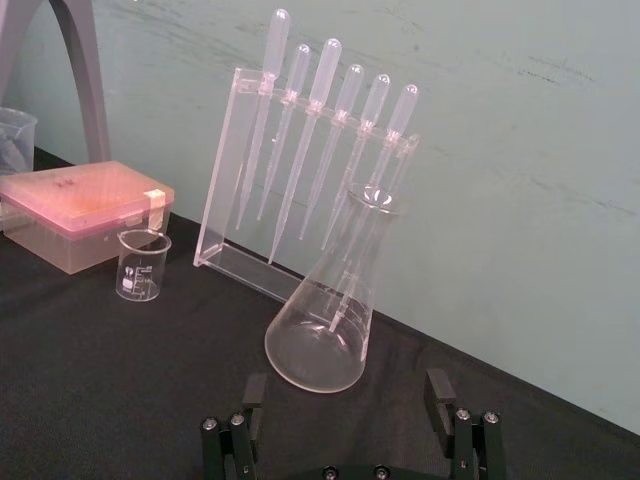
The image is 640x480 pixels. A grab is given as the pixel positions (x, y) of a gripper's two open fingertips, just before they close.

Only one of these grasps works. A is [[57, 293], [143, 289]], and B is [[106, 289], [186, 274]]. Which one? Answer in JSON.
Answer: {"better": "B", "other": "finger_hits_object"}

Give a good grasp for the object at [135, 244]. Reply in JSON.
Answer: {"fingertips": [[99, 266], [178, 273]]}

